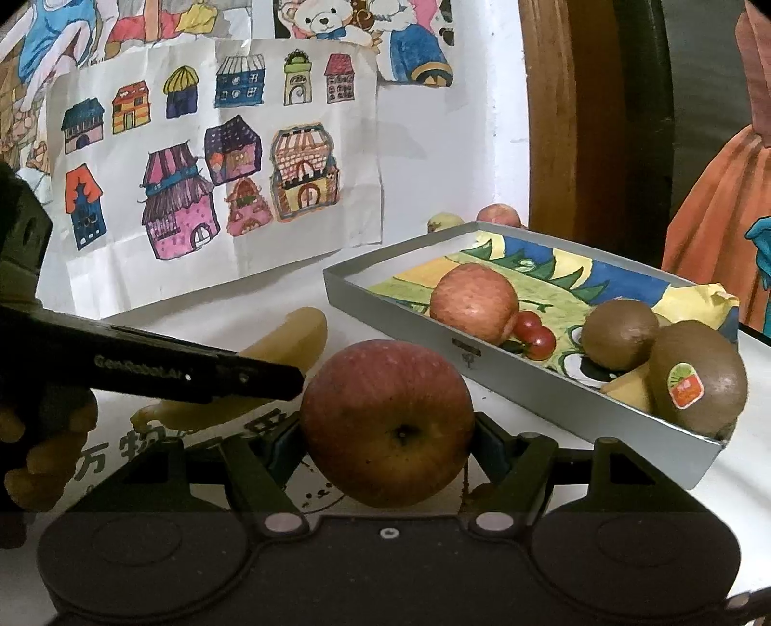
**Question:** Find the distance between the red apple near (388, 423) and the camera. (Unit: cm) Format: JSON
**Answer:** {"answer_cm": 10.7}

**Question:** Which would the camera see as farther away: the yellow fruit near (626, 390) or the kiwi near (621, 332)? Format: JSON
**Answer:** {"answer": "kiwi"}

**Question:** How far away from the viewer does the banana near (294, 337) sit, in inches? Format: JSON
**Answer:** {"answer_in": 8.0}

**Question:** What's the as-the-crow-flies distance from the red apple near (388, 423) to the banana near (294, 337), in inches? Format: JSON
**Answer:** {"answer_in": 4.5}

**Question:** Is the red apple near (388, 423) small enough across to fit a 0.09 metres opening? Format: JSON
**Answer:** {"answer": true}

